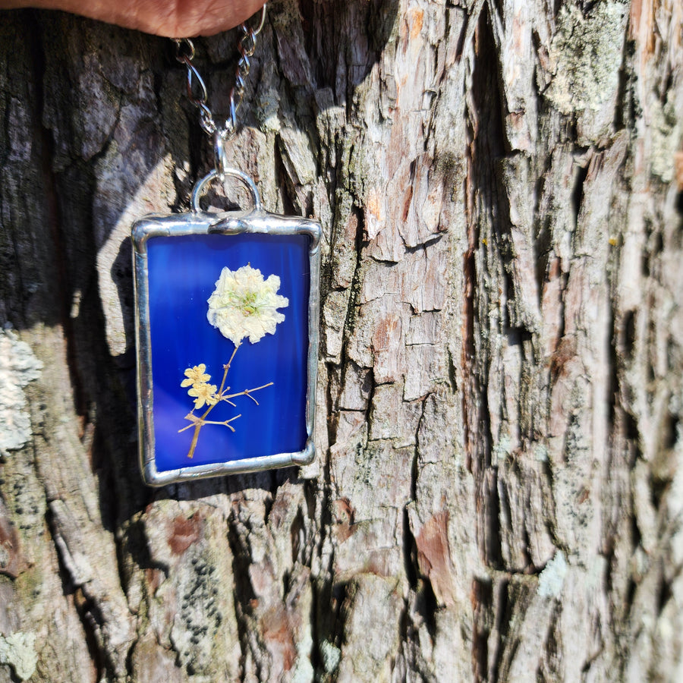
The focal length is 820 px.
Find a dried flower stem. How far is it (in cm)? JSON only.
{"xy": [220, 395], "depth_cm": 19.1}
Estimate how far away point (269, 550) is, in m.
0.206
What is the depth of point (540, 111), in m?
0.198
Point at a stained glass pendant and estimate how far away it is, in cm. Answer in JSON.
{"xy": [225, 340], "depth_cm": 18.9}
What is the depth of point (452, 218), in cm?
20.0
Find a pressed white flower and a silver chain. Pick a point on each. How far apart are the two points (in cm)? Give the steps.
Pressed white flower: pixel (246, 304), depth ≈ 18.8 cm
Silver chain: pixel (234, 91), depth ≈ 18.4 cm
Offset in the image plane ≈ 4.8 cm
Depth offset = 18.8 − 18.4 = 0.4 cm
Total distance = √(offset in the image plane² + depth offset²) = √(4.8² + 0.4²) = 4.8 cm
